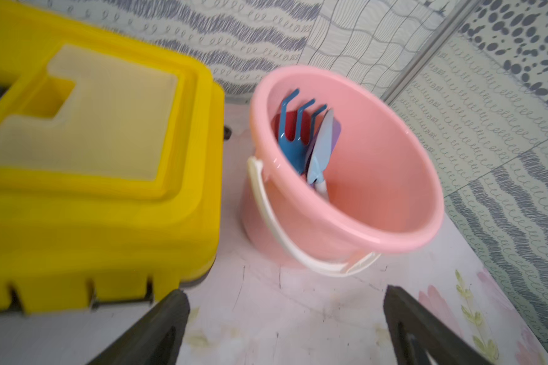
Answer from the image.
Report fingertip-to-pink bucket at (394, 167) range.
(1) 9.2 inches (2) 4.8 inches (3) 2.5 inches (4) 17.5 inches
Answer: 1
